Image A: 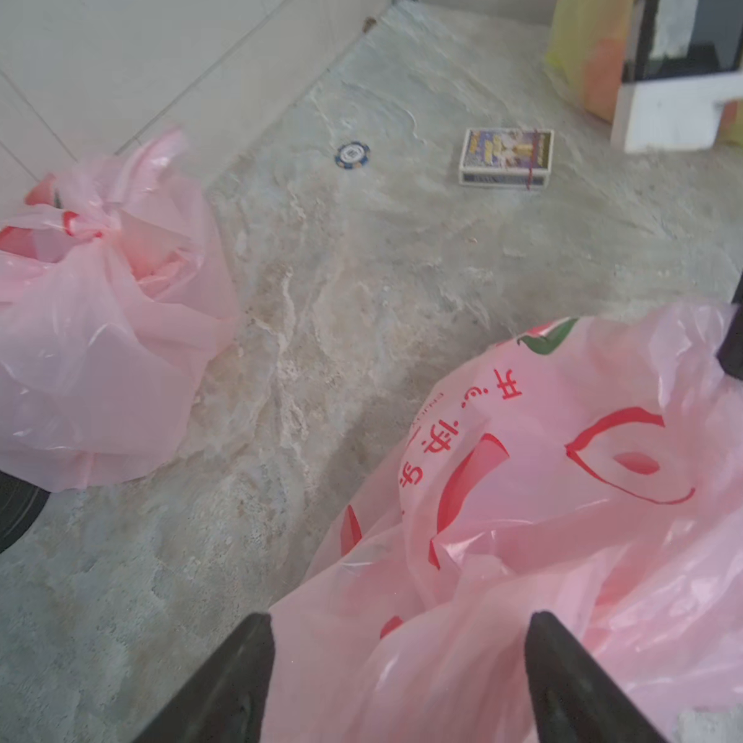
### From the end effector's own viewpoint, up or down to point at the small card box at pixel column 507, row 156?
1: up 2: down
1: up

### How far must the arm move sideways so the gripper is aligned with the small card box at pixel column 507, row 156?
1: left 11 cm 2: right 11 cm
2: right 11 cm

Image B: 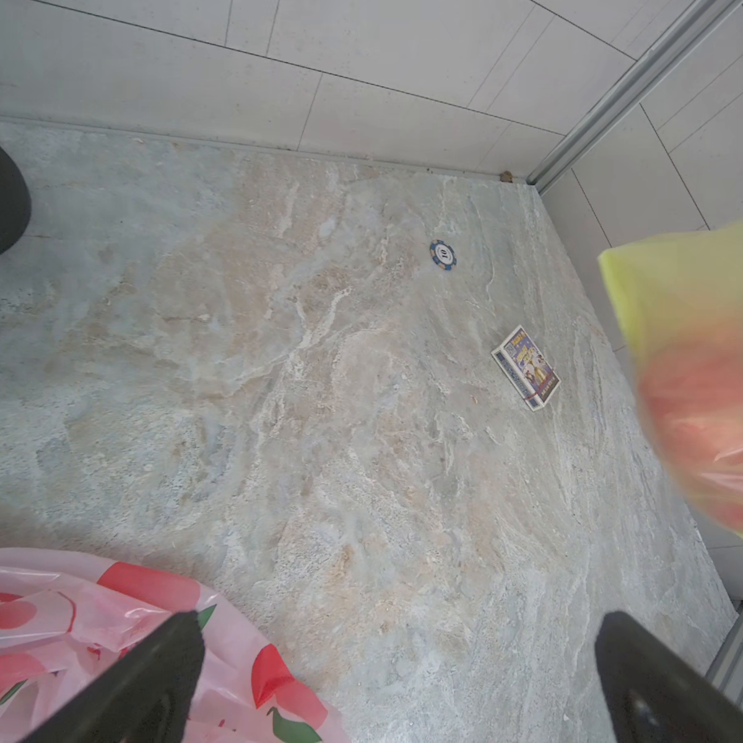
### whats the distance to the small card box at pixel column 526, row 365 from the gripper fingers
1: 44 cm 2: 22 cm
1: 44 cm

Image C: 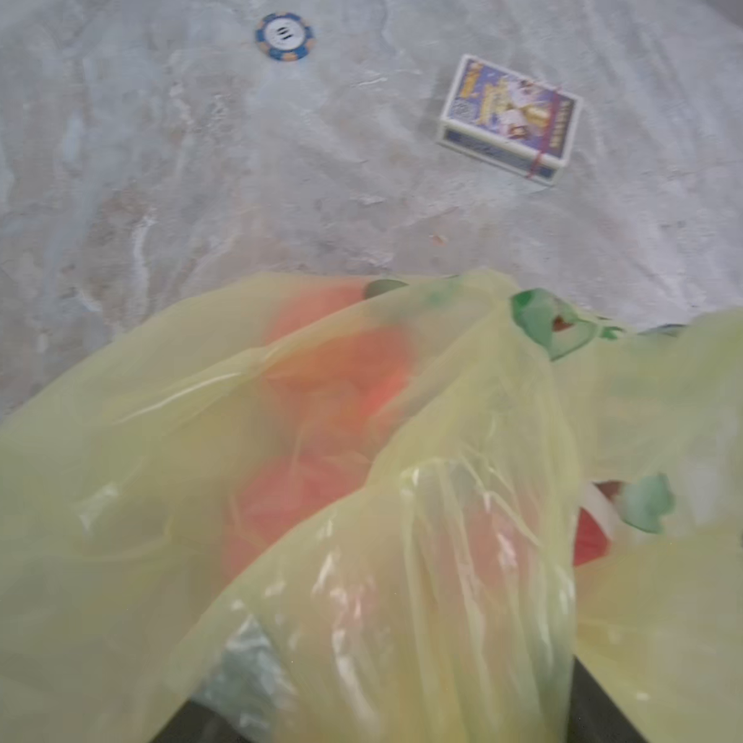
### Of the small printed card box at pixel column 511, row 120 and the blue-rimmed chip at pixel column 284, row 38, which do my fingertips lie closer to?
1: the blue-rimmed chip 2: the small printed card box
2: the small printed card box

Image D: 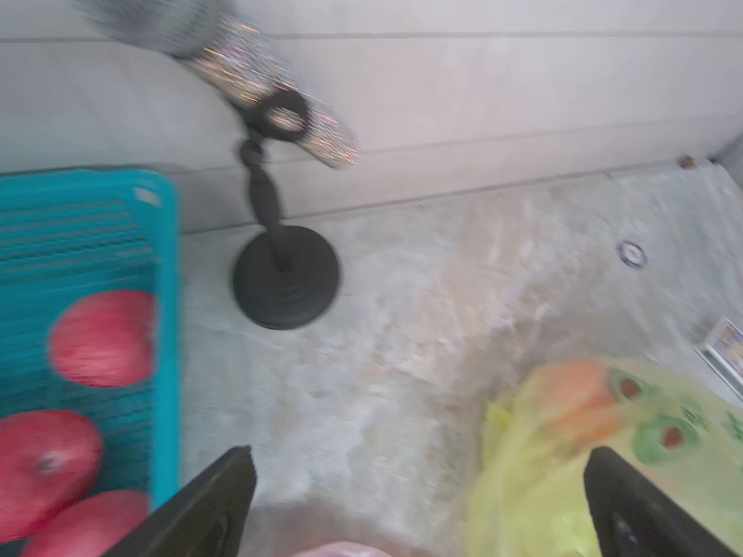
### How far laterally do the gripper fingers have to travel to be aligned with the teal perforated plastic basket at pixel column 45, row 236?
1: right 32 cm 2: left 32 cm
2: left 32 cm

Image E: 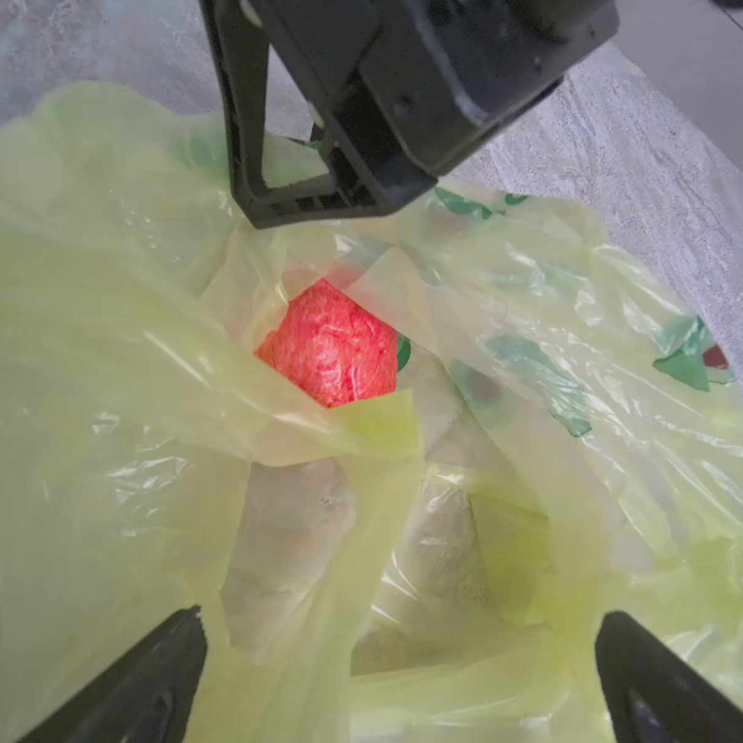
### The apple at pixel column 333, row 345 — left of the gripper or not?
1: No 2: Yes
2: Yes

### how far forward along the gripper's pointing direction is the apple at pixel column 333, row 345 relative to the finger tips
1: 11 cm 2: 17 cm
1: 11 cm

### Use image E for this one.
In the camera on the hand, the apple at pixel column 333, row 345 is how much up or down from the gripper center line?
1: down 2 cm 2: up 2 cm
2: up 2 cm

